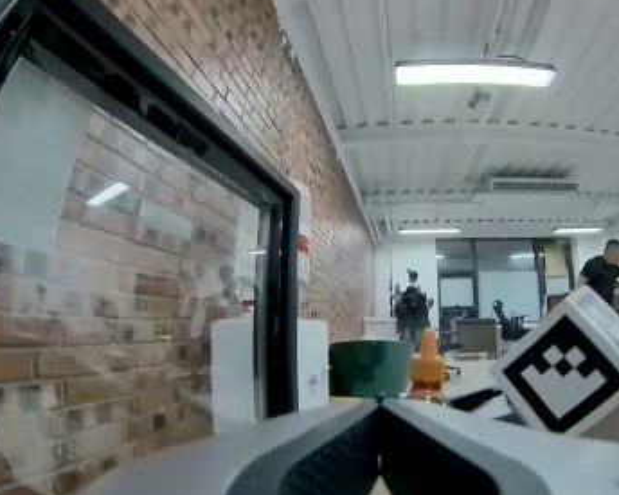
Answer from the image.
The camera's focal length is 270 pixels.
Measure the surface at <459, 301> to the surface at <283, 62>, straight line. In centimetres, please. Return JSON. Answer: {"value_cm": 390.7}
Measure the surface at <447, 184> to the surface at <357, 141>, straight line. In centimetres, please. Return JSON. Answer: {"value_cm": 181.0}
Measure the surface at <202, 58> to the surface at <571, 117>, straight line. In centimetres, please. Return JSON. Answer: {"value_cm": 344.1}
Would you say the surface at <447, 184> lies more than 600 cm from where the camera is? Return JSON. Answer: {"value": false}
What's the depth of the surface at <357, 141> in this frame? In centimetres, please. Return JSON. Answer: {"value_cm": 288.8}
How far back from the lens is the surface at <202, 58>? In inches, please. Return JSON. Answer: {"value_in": 33.2}
